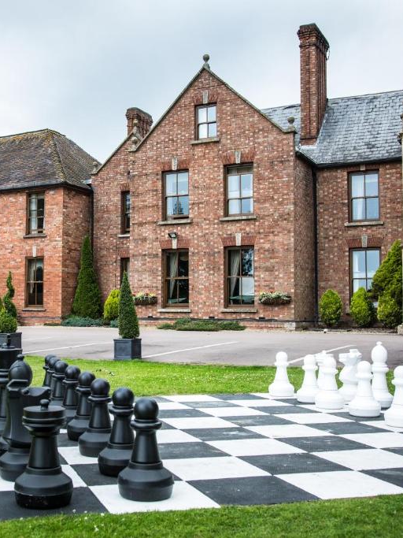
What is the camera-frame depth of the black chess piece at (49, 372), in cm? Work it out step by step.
Edges: (54, 355), (43, 386)
Physical span parallel to the image plane ≈ 28.5 cm
Span in the image = √((54 − 43)² + (386 − 355)²) = 33 px
Focal length ≈ 610 px
Distance = focal length × physical span / span in the image = 610 × 28.5 / 33 = 526.8 cm
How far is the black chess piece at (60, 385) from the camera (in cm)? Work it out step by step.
Edges: (61, 360), (55, 405)
Physical span parallel to the image plane ≈ 36.3 cm
Span in the image = √((61 − 55)² + (405 − 360)²) = 45 px
Distance = focal length × physical span / span in the image = 610 × 36.3 / 45 = 492.1 cm
